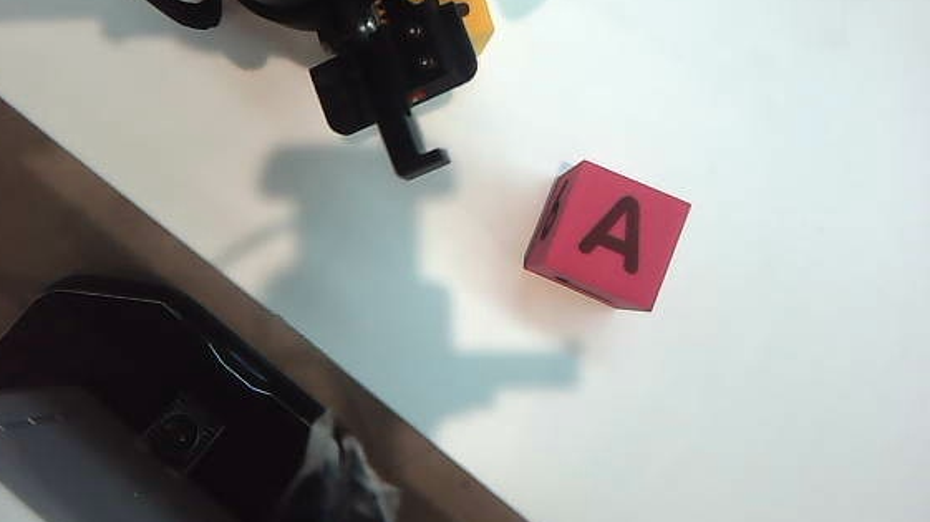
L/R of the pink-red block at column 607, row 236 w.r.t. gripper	right
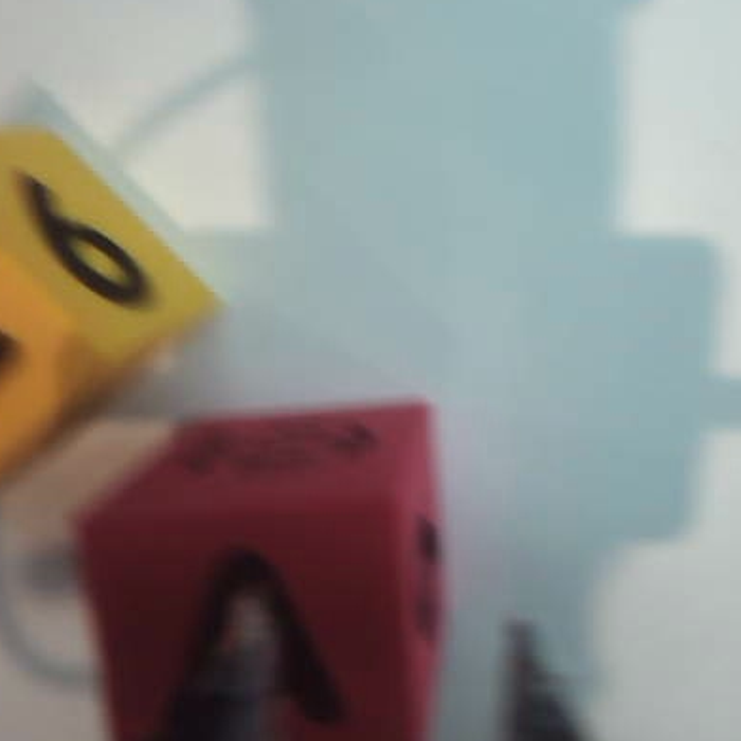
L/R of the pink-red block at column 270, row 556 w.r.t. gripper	left
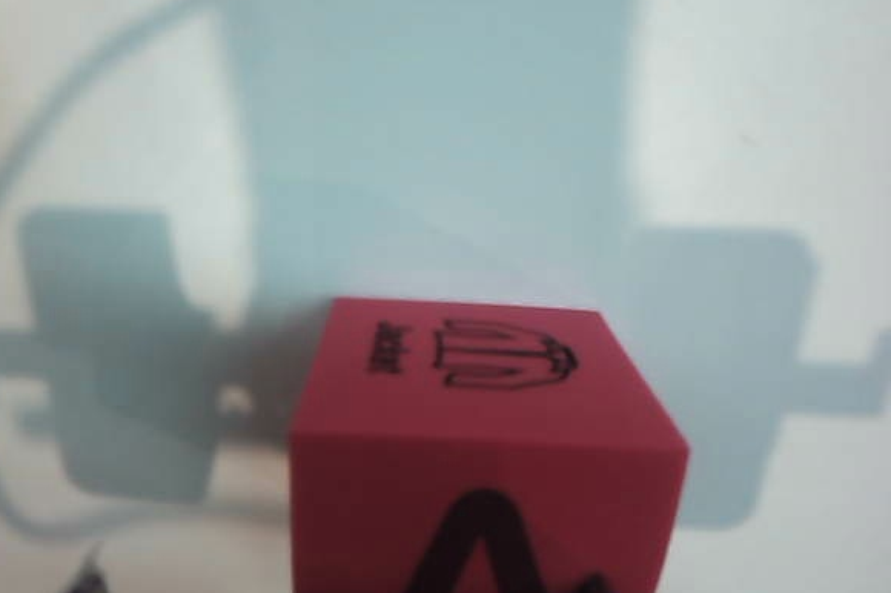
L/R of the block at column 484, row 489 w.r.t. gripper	right
